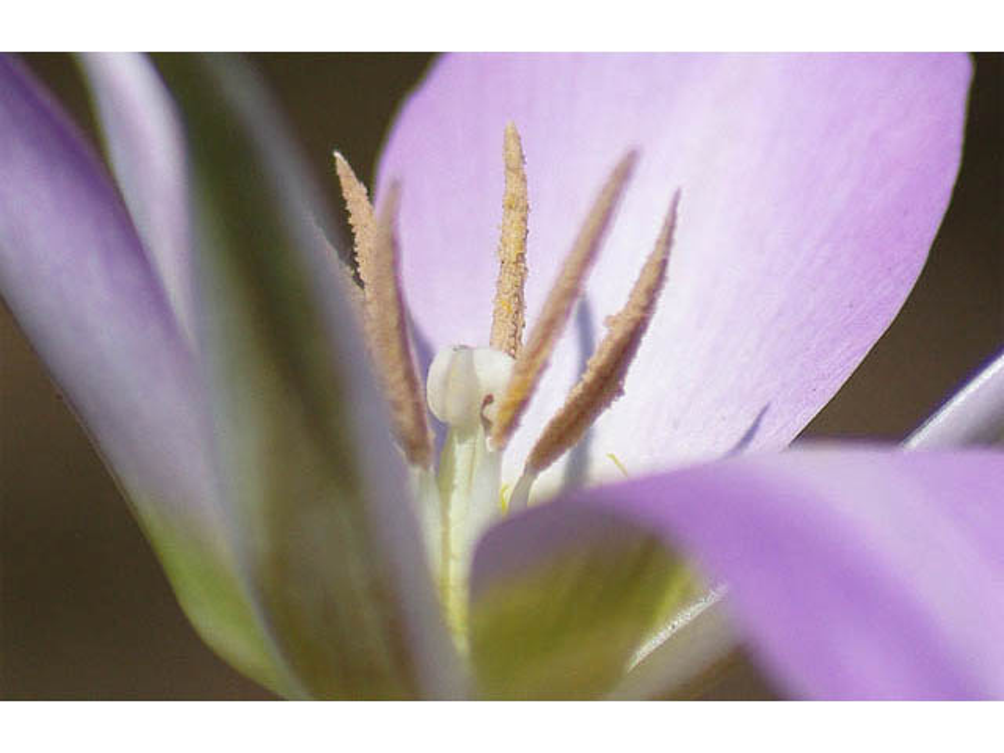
**What's the z-distance of the white flower part at (463,465) from the camera?**
7.5 centimetres.

**Is it the case that the purple petal at (742,239) is closer to the camera than the surface at (750,567)?**
No.

**Tell me the distance between the camera and the stamen at (557,305).**
7.0 centimetres.

**Estimate the distance from the camera to the blurred petal at (301,410).**
6.0 centimetres.

**What depth would a depth sensor at the camera report for the surface at (920,545)?**
5.7 centimetres.

